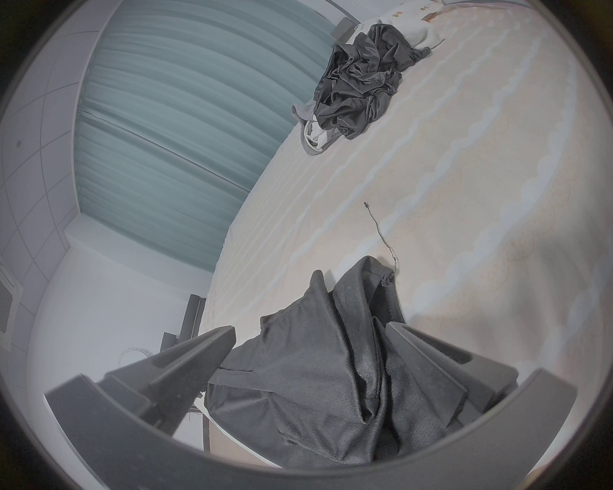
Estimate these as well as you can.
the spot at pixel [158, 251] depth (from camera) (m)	2.004
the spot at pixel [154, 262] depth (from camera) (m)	1.921
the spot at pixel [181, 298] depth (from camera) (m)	2.035
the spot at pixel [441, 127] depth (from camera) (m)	0.125
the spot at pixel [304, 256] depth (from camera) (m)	0.251
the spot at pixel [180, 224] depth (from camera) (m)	1.782
